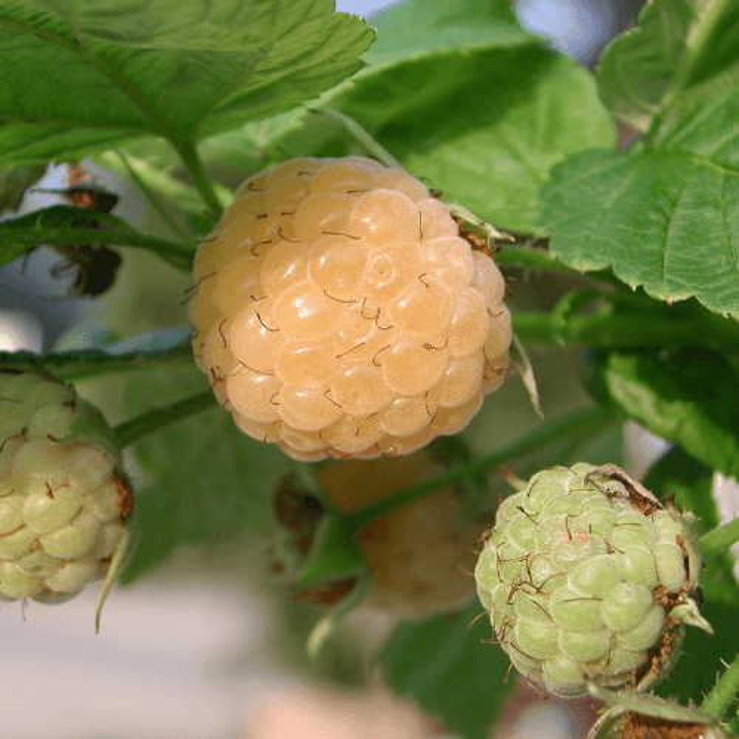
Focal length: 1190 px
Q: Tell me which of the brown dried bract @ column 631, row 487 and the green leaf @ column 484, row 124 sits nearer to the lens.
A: The brown dried bract.
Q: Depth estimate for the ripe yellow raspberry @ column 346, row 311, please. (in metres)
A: 0.070 m.
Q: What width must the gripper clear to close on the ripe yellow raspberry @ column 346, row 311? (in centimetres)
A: 1.9 cm.
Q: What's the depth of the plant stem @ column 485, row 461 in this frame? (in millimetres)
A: 100 mm.
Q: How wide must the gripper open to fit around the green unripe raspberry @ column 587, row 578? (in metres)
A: 0.013 m.
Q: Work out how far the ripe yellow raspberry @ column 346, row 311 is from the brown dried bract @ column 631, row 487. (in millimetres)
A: 20 mm.
